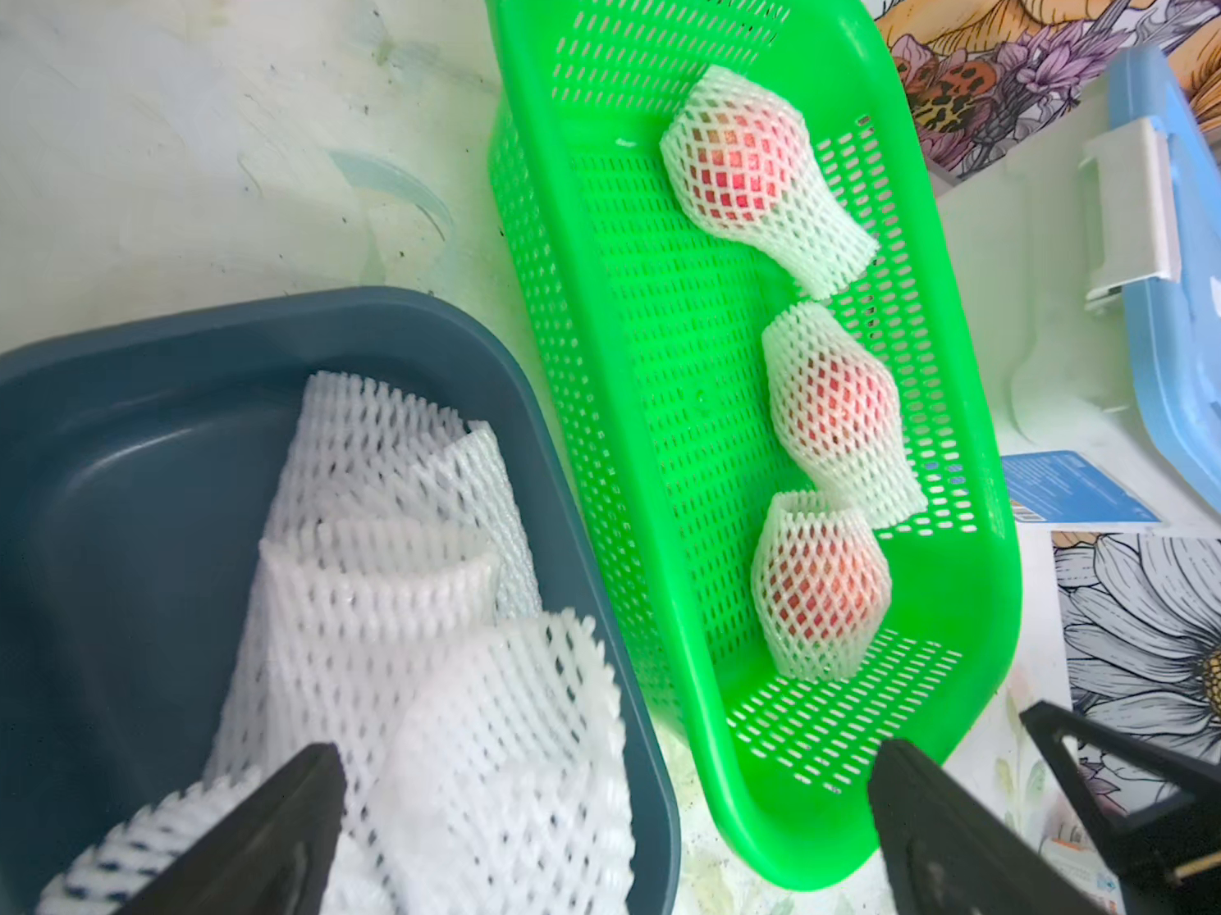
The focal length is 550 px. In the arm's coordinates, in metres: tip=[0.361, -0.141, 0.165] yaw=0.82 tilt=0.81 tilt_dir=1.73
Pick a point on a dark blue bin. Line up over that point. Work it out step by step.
Dark blue bin: pixel (59, 509)
Going straight down, the gripper lands at: (500, 705)
Gap right in the image ≈ -0.107 m
Gap up in the image ≈ 0.048 m
Image right, in the arm's axes = (cos(yaw), sin(yaw)) = (cos(0.82), sin(0.82)) = (0.682, 0.731)
Image up, in the arm's axes = (-sin(yaw), cos(yaw)) = (-0.731, 0.682)
Move = gap right * image right + gap up * image up = -0.107 * (0.682, 0.731) + 0.048 * (-0.731, 0.682) = (-0.108, -0.045) m
Target = tip + move = (0.361, -0.141) + (-0.108, -0.045) = (0.253, -0.186) m
Length of the move = sqrt((-0.108)^2 + (-0.045)^2) = 0.117 m
Already lined up (within 0.02 m)? 0.117 >= 0.02, so no
